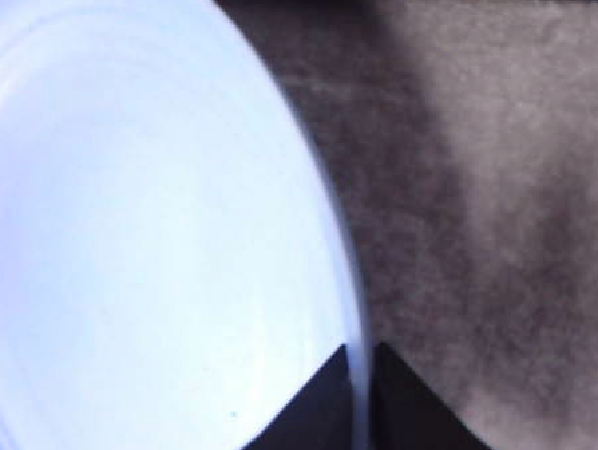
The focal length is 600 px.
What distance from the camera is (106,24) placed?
0.495 ft

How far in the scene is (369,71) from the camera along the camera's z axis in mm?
127

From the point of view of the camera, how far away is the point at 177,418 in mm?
164

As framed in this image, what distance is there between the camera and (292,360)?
0.137 meters

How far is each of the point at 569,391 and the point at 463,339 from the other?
0.022m

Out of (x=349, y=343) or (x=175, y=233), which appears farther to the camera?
(x=175, y=233)

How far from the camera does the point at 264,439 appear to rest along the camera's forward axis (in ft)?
0.278

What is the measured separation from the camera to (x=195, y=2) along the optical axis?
120 mm

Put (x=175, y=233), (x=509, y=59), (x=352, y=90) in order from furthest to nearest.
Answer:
1. (x=175, y=233)
2. (x=352, y=90)
3. (x=509, y=59)

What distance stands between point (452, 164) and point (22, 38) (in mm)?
120

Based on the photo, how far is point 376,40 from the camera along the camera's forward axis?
125mm

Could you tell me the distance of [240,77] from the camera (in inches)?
5.05

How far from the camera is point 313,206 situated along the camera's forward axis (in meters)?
0.101

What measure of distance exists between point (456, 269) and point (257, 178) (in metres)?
0.048

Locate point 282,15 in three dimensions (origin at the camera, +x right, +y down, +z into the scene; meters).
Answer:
(-0.004, -0.048, 0.139)

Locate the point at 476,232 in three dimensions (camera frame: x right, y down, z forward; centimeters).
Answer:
(3.5, 0.1, 11.7)

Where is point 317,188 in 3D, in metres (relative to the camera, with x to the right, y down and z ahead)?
(0.003, -0.006, 0.101)

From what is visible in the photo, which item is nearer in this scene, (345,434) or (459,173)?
(345,434)

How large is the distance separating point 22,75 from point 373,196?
0.109 m

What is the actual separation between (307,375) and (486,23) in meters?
0.082

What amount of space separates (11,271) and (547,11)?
171 mm

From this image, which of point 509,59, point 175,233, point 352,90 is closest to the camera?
point 509,59

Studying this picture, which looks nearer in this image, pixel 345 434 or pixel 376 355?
pixel 345 434
